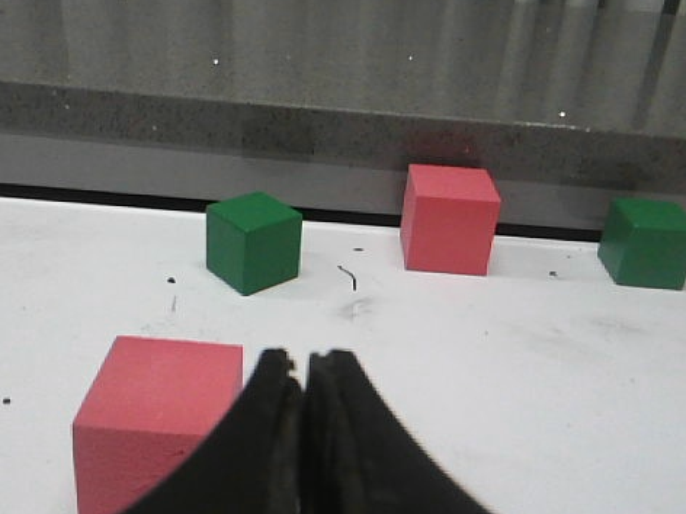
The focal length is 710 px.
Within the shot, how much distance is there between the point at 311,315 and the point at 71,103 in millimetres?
257

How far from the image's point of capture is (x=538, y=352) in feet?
1.473

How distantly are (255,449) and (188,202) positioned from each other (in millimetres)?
517

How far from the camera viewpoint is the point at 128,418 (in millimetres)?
277

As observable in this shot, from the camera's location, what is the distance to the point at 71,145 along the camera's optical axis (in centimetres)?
55.8

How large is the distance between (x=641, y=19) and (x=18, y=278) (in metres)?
0.933

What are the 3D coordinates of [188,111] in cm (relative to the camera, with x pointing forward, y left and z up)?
(54.2, 11.9, 11.2)

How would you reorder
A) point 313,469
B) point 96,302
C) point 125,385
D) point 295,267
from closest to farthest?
1. point 313,469
2. point 125,385
3. point 96,302
4. point 295,267

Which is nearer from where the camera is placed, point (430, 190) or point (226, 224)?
point (226, 224)

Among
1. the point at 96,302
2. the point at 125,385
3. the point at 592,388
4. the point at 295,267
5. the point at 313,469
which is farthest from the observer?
the point at 295,267

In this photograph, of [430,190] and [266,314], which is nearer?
[266,314]

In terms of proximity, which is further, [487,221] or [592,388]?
[487,221]

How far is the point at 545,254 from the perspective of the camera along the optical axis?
1.854 feet

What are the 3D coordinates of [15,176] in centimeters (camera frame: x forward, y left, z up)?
(57.3, 26.7, 6.6)

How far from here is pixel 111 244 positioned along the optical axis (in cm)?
51.8

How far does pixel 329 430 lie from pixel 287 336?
0.345m

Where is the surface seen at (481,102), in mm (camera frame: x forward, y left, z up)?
(585, -113, 127)

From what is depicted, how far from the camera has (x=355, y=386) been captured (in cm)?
10.4

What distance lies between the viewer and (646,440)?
1.270 ft

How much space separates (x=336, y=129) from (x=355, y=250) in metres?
0.094

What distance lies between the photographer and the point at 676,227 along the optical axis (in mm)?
514

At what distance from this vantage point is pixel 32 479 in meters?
0.323

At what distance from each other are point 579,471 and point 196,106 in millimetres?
364
